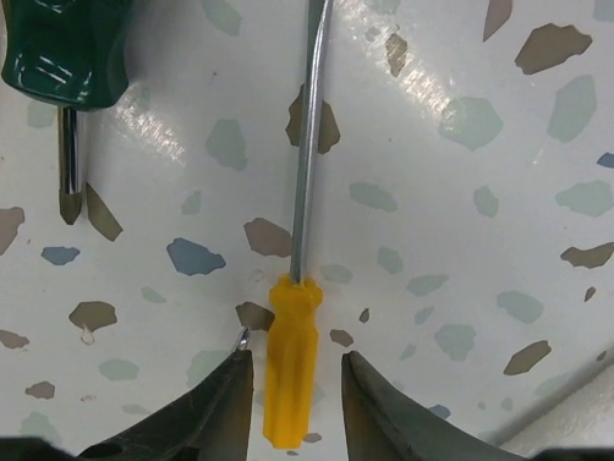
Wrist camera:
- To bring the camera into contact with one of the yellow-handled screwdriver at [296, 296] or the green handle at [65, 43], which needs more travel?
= the yellow-handled screwdriver
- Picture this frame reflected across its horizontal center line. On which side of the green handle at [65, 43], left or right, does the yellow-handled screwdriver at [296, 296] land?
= right
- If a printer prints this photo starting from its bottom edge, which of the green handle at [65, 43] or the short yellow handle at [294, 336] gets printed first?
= the short yellow handle
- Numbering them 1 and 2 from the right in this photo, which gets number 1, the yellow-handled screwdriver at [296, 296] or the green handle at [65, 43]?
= the yellow-handled screwdriver
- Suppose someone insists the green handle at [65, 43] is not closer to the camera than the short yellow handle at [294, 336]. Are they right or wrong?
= wrong
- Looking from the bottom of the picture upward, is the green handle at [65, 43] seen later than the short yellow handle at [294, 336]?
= yes
